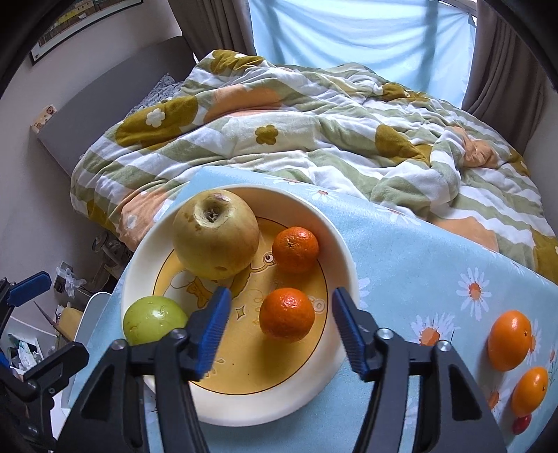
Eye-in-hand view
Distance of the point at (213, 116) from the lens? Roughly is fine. The estimated depth of the point at (213, 116) from the camera is 61 cm.
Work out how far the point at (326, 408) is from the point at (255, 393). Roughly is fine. The 3D distance between the point at (326, 408) and the point at (255, 393) comes to 6 cm.
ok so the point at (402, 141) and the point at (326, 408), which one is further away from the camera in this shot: Seen from the camera, of the point at (402, 141) and the point at (326, 408) the further one is the point at (402, 141).
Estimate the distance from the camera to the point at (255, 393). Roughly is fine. Relative to the camera, the point at (255, 393) sits at a depth of 13 cm.
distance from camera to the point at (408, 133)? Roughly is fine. The point at (408, 133) has a depth from the camera of 53 cm.
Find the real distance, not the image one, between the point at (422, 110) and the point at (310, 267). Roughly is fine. The estimated distance from the point at (310, 267) to the point at (422, 110) is 85 cm.
